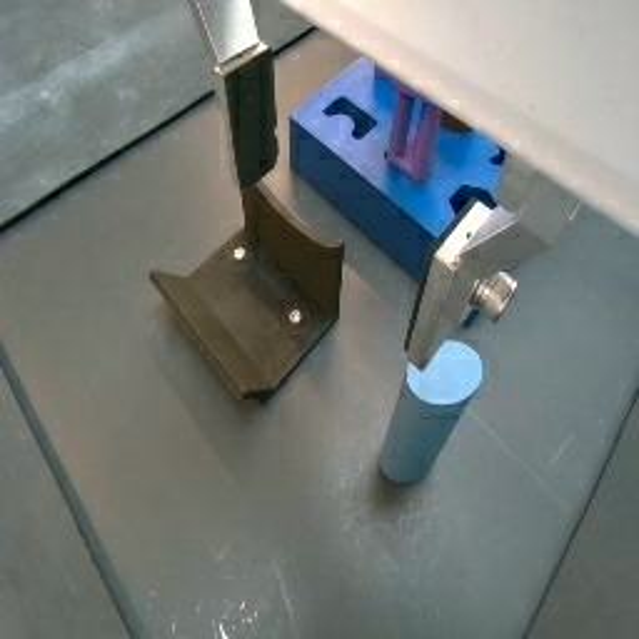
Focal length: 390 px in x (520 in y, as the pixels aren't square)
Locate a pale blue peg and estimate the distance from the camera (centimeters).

(433, 415), 20.9 cm

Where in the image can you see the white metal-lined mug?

I don't see a white metal-lined mug.

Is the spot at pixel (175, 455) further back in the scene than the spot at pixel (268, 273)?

no

